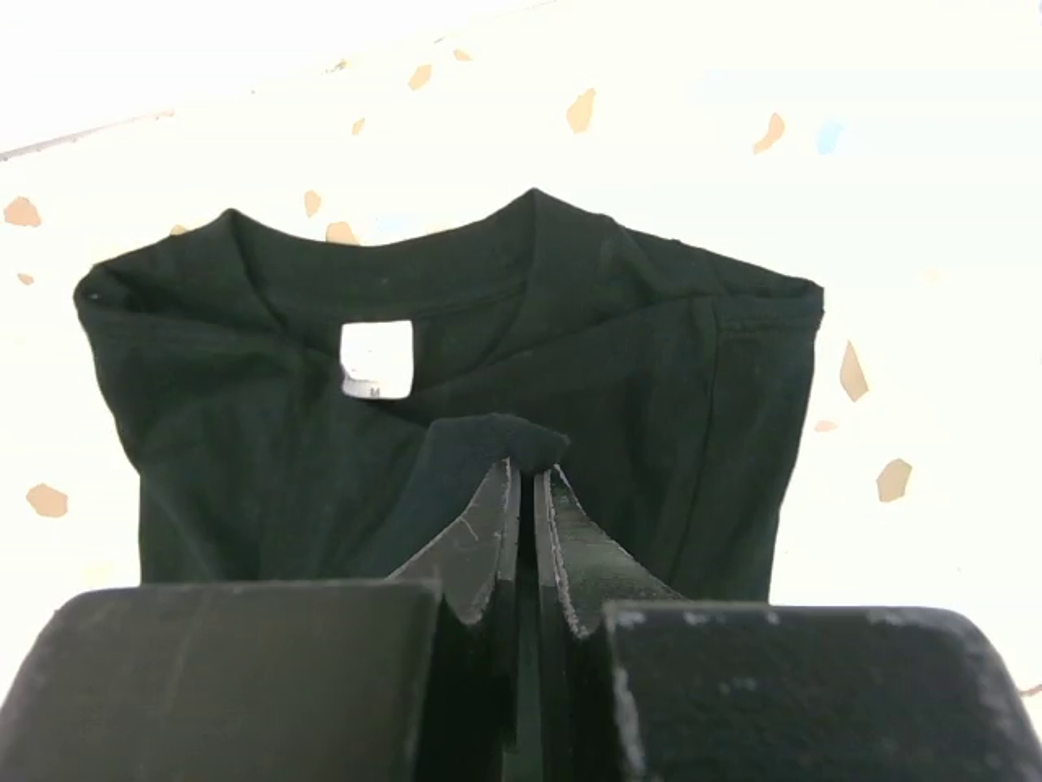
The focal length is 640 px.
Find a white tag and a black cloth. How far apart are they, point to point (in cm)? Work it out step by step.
White tag: at (380, 359), depth: about 25.2 cm
Black cloth: at (214, 408), depth: about 24.8 cm
Gap across the image: about 6.7 cm
Depth gap = 25.2 - 24.8 = 0.4 cm
Straight-line distance = sqrt(gap across the image^2 + depth gap^2) = sqrt(6.7^2 + 0.4^2) = 6.7 cm
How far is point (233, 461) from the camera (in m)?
0.25
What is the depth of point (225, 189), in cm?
26.7
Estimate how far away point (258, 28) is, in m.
0.26
